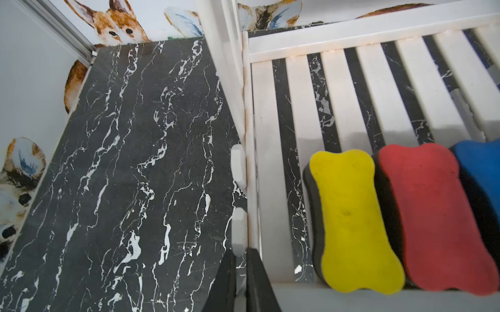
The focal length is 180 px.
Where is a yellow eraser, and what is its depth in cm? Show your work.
Position in the image: (354, 216)
Opposite edges: (313, 234), (381, 215)
Span in pixels = √((381 - 313)² + (234 - 215)²) = 71 px
Physical span ≈ 3.8 cm
Depth = focal length × physical span / span in pixels = 180 × 3.8 / 71 = 9.6 cm
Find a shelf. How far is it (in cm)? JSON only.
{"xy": [338, 94], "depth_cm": 14.9}
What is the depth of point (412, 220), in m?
0.094
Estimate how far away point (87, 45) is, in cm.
48.0
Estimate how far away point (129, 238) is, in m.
0.279
